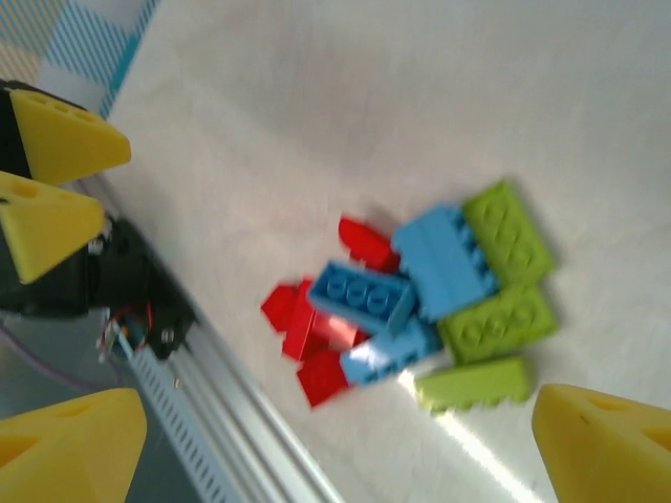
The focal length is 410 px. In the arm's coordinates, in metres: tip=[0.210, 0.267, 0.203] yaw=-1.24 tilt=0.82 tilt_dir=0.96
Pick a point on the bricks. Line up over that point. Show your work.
Bricks: pixel (419, 304)
Where the gripper would land: (503, 354)
Gap right in the image ≈ -0.044 m
Gap up in the image ≈ 0.031 m
Image right, in the arm's axes = (cos(yaw), sin(yaw)) = (cos(-1.24), sin(-1.24)) = (0.325, -0.946)
Image up, in the arm's axes = (-sin(yaw), cos(yaw)) = (0.946, 0.325)
Move = gap right * image right + gap up * image up = -0.044 * (0.325, -0.946) + 0.031 * (0.946, 0.325) = (0.015, 0.052) m
Target = tip + move = (0.210, 0.267) + (0.015, 0.052) = (0.225, 0.319) m
Length of the move = sqrt(0.015^2 + 0.052^2) = 0.054 m
Lined up before moving (within 0.02 m)? 0.054 >= 0.02, so no
